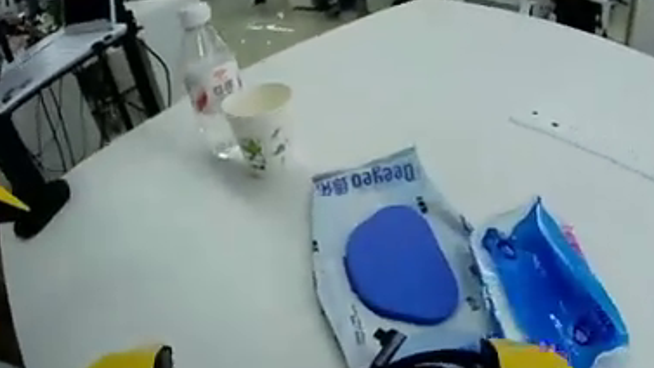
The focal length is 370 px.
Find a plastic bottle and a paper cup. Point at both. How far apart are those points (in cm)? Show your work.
Plastic bottle: pixel (210, 73), depth ≈ 34.7 cm
Paper cup: pixel (269, 134), depth ≈ 33.8 cm
Gap in the image plane ≈ 9.2 cm
Depth gap = 34.7 - 33.8 = 0.9 cm
Straight-line distance = √(gap in the image plane² + depth gap²) = √(9.2² + 0.9²) = 9.2 cm
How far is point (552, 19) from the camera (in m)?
2.054
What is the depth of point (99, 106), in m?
1.574
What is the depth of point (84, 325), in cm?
25.6
